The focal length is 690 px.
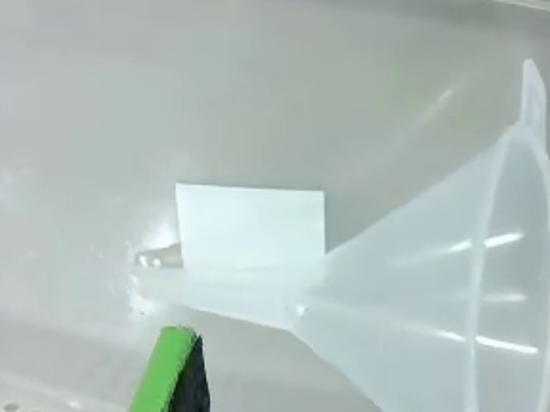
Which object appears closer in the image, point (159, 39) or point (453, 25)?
point (453, 25)

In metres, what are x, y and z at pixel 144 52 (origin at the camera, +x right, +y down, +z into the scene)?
(-0.043, -0.049, 0.217)

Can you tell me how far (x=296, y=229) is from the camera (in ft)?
0.75

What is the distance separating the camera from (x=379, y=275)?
0.23m

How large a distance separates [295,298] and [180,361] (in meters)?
0.11

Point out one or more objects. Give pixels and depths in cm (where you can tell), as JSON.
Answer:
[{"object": "small white slip", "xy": [251, 222], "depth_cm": 23.1}, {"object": "clear funnel", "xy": [457, 273]}]

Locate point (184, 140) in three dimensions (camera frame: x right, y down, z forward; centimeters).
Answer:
(-3.0, -2.1, 22.6)

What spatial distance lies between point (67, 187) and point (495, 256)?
0.494ft

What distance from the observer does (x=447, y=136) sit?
0.21 metres

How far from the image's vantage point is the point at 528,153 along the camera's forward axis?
201 millimetres

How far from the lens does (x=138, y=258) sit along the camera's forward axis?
0.25 m

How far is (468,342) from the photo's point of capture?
0.22 m

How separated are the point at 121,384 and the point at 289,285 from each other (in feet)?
0.30

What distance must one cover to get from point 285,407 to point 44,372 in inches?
4.15

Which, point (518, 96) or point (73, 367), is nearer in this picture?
point (518, 96)

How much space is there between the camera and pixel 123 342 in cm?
26.4

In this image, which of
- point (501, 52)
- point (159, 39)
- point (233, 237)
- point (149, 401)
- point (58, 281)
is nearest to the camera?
point (149, 401)

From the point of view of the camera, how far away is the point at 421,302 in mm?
224
